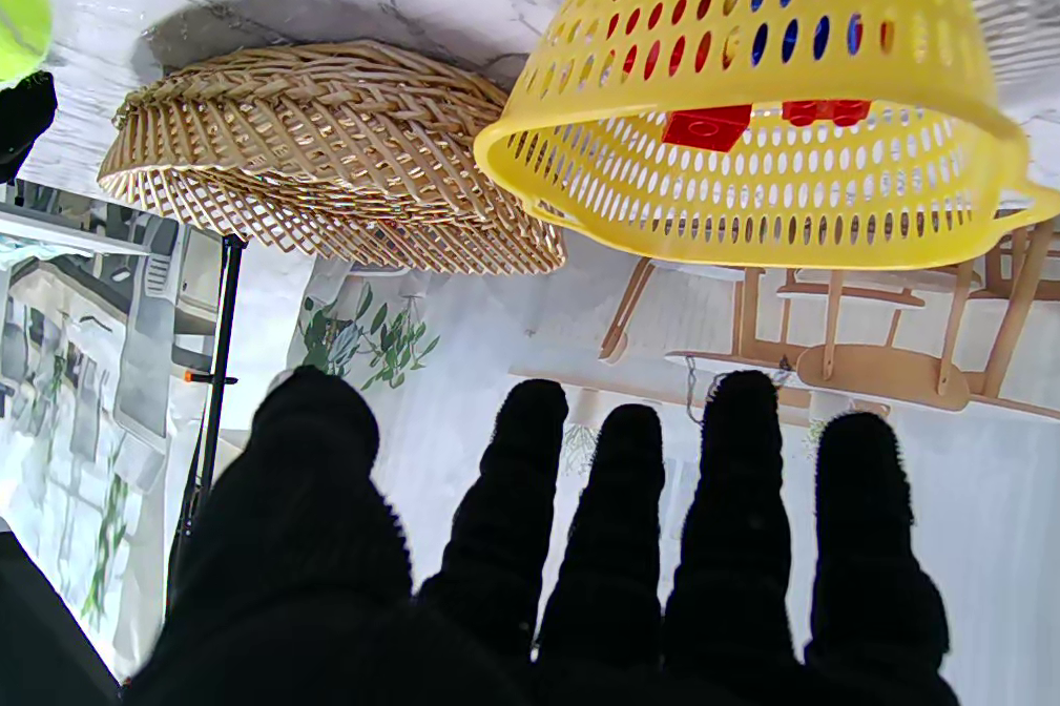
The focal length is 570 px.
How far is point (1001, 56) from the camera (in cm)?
20.4
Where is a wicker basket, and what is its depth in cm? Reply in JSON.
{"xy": [293, 145], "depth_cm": 24.1}
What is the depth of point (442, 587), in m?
0.108
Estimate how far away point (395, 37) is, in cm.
25.6
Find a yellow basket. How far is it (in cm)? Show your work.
Position in the image: (690, 29)
Endpoints: (505, 109), (997, 109)
Apparent size = 997 - 505 = 492 px
Physical size ≈ 12.3 cm
Distance = focal length × physical size / apparent size = 570 × 12.3 / 492 = 14.2 cm
